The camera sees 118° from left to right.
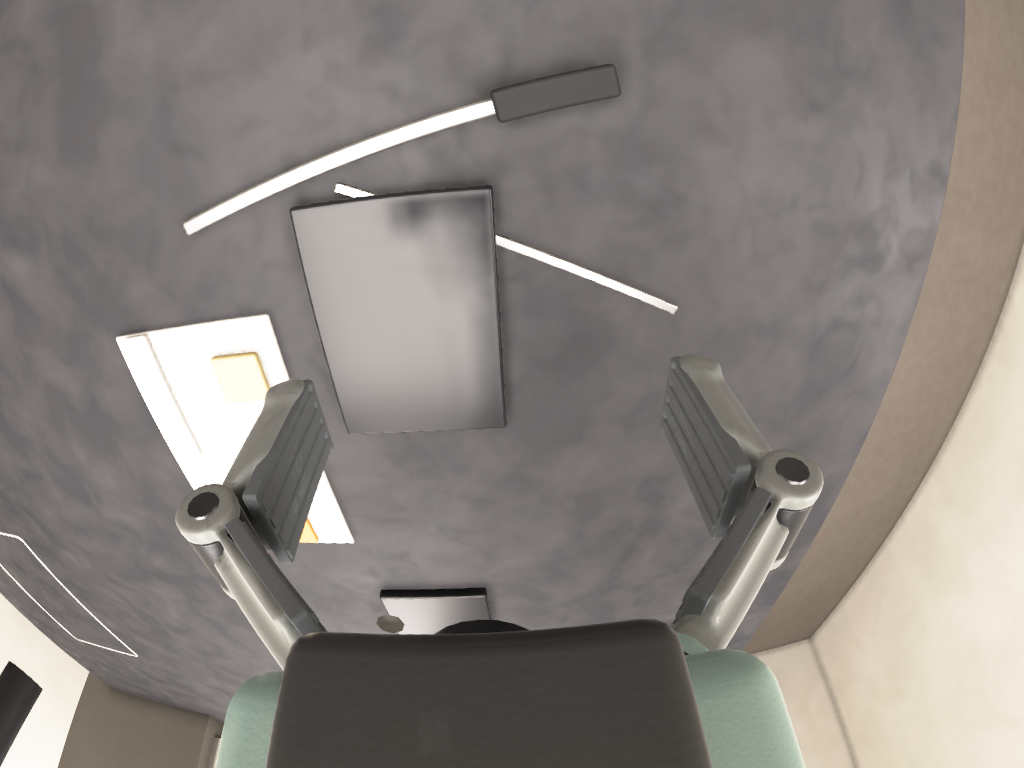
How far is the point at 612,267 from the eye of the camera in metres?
0.223

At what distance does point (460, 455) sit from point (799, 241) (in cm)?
22.0

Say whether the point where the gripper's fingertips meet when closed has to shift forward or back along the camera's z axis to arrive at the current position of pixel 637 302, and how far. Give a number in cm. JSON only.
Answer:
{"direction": "forward", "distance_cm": 9.8}

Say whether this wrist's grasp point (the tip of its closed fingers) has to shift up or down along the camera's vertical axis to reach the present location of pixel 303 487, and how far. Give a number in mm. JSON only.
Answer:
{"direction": "down", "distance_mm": 21}

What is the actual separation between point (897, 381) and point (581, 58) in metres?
1.682

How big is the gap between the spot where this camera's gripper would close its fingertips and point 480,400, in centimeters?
12.1

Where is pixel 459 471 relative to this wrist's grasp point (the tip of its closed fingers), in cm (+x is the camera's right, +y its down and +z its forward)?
(-2.6, 4.7, 15.8)

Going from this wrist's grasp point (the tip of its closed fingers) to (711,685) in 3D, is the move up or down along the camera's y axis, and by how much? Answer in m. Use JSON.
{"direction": "down", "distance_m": 0.029}

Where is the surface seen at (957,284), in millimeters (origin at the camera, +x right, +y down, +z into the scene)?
(1387, -310, 1096)

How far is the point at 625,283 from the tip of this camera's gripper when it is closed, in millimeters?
120

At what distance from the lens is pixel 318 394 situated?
258 millimetres

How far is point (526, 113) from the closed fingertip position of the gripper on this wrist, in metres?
0.115

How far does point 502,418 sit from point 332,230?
0.423 ft

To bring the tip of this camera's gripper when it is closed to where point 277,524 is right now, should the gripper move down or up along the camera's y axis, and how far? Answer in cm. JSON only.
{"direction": "down", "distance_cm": 2.6}

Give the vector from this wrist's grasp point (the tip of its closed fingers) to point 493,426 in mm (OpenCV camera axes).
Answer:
(-5, 18, 131)

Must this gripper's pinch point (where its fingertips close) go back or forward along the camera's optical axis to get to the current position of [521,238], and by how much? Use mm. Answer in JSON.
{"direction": "forward", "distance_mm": 78}

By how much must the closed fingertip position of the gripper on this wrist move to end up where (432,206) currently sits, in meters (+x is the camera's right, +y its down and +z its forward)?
(-0.028, -0.079, 0.061)

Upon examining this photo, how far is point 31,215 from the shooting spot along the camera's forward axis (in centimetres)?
17.8

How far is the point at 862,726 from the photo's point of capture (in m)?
1.758

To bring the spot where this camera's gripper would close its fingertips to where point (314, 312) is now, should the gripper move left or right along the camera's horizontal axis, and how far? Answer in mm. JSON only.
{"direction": "left", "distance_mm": 89}
